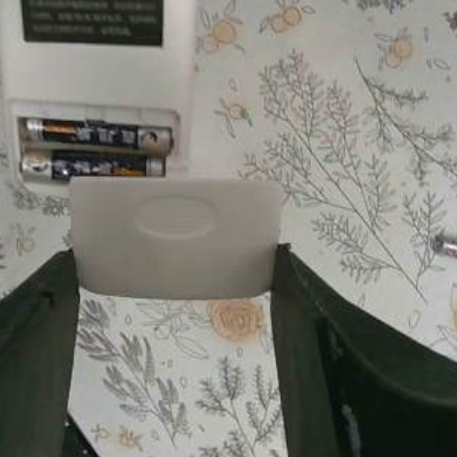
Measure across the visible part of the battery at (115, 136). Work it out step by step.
Actual size ≈ 4.4 cm
Edges: (21, 127), (172, 142)
Size in the image = √((172 − 21)² + (142 − 127)²) = 152 px
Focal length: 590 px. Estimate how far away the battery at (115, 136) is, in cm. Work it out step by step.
Distance from the camera = focal length × actual size ÷ size in the image = 590 × 4.4 ÷ 152 = 17.1 cm
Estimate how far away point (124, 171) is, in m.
0.173
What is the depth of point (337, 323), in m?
0.095
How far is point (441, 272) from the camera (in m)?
0.320
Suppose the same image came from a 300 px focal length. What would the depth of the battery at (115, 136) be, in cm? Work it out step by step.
Distance from the camera = focal length × actual size ÷ size in the image = 300 × 4.4 ÷ 152 = 8.7 cm
